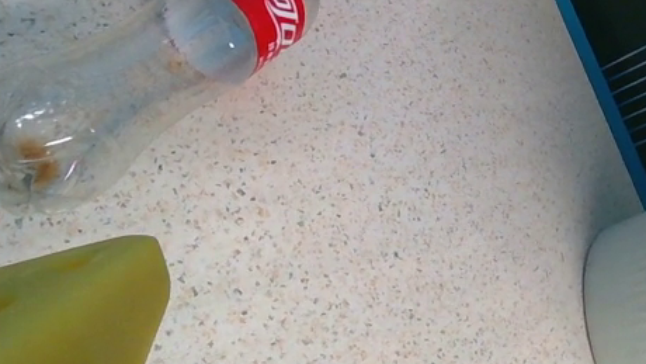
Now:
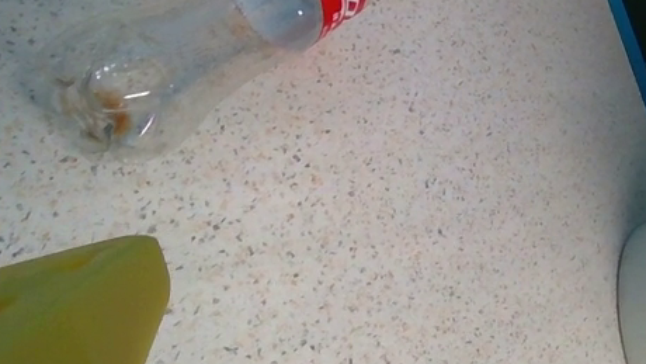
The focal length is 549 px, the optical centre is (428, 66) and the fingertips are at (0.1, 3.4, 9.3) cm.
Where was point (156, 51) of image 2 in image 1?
[83, 94]
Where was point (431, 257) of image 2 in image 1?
[388, 281]
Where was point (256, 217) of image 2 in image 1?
[199, 256]
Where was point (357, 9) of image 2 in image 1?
[295, 37]
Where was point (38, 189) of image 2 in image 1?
out of view
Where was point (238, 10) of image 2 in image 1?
[171, 46]
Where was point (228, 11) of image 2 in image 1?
[159, 48]
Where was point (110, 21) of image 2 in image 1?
[27, 68]
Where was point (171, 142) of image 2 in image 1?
[103, 187]
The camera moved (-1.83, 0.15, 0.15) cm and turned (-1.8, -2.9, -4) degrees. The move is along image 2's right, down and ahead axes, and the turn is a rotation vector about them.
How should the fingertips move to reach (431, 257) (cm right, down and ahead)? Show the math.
Same point in image 1: (388, 281)
Lens distortion: small
Without the rotation = (388, 281) rotated by (1.8, 2.9, 4) degrees = (402, 258)
Disparity in x = 402 - 431 = -29 px
Pixels from centre = 402 - 428 = -26 px
Depth = (focal length · move right - pixels from centre · move ahead) / disparity = (549 · (-1.83) - (-26) · 0.15) / (-29) = (-1004.67 - (-3.9)) / (-29) = -1000.77 / (-29) = 34.5 cm
Right of the camera = (x - centre x) · depth / focal length = (431 - 428) · 34.5 / 549 = 0.2 cm
Down from the camera = (y - centre y) · depth / focal length = (257 - 66) · 34.5 / 549 = 12.0 cm
From the fingertips = (right, down, depth) - fingertips = (0.2, 12.0, 34.5) - (0.1, 3.4, 9.3) = (0.1, 8.6, 25.2) cm
Is that point where the fingertips would close? no
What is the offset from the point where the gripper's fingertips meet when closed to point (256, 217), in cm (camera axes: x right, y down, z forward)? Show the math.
Same point in image 1: (199, 256)
Lens distortion: small
Without the rotation = (199, 256) rotated by (1.8, 2.9, 4) degrees = (221, 218)
Disparity in x = 221 - 256 = -35 px
Pixels from centre = 221 - 428 = -207 px
Depth = (focal length · move right - pixels from centre · move ahead) / disparity = (549 · (-1.83) - (-207) · 0.15) / (-35) = (-1004.67 - (-31.05)) / (-35) = -973.62 / (-35) = 27.8 cm
Right of the camera = (x - centre x) · depth / focal length = (256 - 428) · 27.8 / 549 = -8.7 cm
Down from the camera = (y - centre y) · depth / focal length = (217 - 66) · 27.8 / 549 = 7.6 cm
From the fingertips = (right, down, depth) - fingertips = (-8.7, 7.6, 27.8) - (0.1, 3.4, 9.3) = (-8.8, 4.2, 18.5) cm
Is that point where the fingertips would close? no
